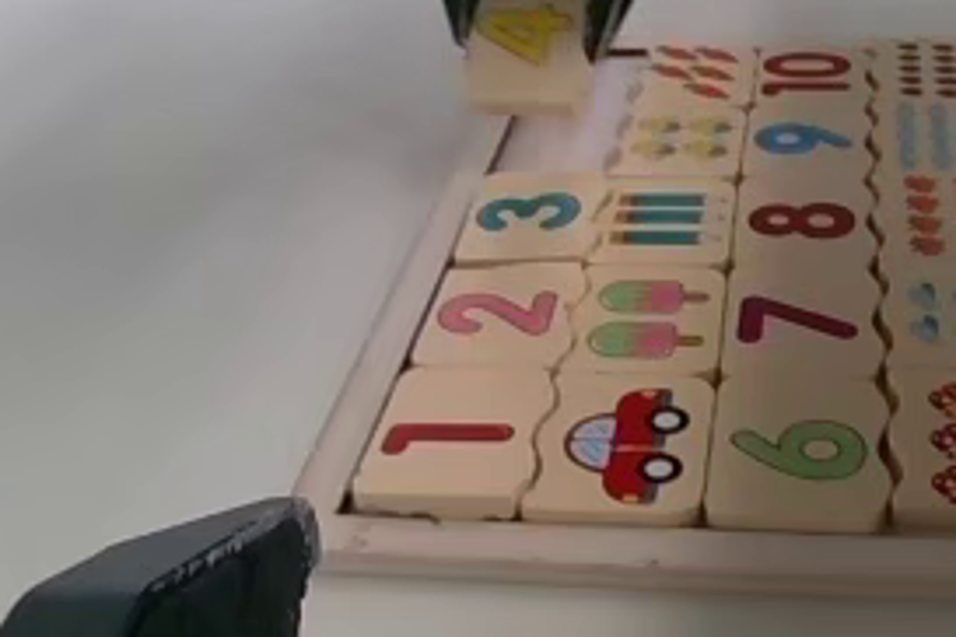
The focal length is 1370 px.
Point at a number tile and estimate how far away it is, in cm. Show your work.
Pixel: (796, 439)
Edge pixels: (713, 451), (881, 458)
Apparent span = √((881 - 713)² + (458 - 451)²) = 168 px
Physical span ≈ 2.7 cm
Distance = focal length · physical span / apparent span = 1370 · 2.7 / 168 = 22.0 cm
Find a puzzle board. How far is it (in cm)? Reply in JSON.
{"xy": [733, 323], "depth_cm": 25.2}
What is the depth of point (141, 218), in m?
0.31
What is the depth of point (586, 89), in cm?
33.3
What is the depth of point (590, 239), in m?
0.28
